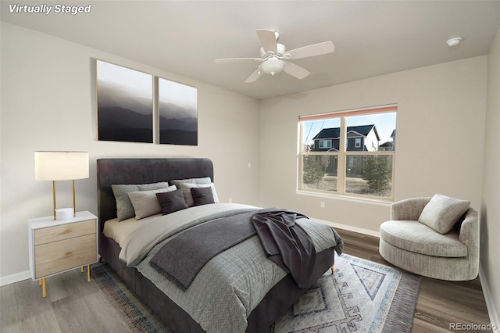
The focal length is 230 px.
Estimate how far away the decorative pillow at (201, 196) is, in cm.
316.0
